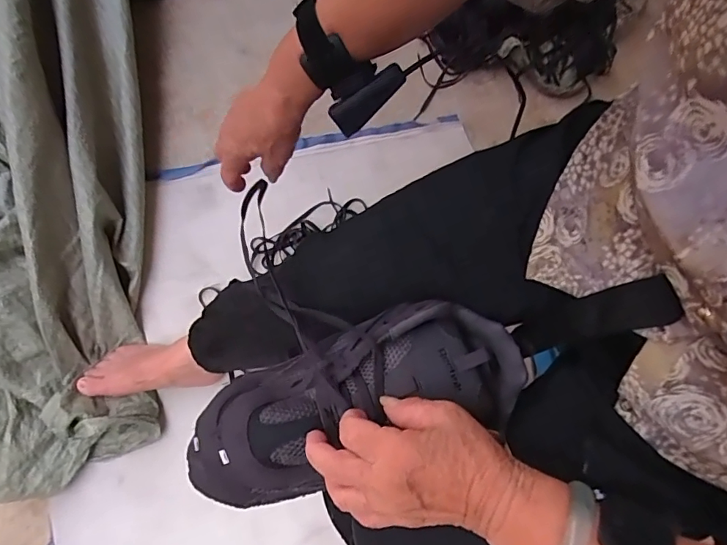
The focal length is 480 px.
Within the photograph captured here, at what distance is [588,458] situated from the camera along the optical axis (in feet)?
1.025

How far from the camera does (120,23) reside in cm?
79.9

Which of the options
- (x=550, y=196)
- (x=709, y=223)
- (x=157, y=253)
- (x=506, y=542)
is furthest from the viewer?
(x=157, y=253)

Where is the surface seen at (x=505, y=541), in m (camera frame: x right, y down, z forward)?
(0.083, 0.157, 0.278)

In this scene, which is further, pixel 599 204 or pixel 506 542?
pixel 599 204

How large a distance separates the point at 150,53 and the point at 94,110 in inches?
7.21

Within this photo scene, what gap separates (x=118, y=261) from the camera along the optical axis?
2.478 ft

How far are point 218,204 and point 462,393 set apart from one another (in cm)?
60.6

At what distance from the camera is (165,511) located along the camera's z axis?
698 millimetres

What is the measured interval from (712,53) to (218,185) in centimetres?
74.7

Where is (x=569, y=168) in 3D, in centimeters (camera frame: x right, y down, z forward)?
(16.3, -8.3, 37.8)

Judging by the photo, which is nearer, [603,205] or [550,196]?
[603,205]

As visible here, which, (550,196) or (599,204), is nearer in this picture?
(599,204)

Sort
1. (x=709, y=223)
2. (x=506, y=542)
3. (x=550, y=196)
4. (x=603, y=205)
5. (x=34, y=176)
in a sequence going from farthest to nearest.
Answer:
(x=34, y=176), (x=550, y=196), (x=603, y=205), (x=506, y=542), (x=709, y=223)

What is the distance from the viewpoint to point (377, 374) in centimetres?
36.1

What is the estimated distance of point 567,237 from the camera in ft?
1.201

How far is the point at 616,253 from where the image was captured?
1.071 ft

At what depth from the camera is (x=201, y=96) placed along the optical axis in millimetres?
896

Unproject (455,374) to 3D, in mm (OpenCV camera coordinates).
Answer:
(71, 78, 366)

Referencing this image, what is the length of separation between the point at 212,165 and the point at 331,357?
0.561 m

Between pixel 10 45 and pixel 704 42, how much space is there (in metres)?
0.804

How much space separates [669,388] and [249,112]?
14.79 inches

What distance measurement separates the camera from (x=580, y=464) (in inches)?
12.51
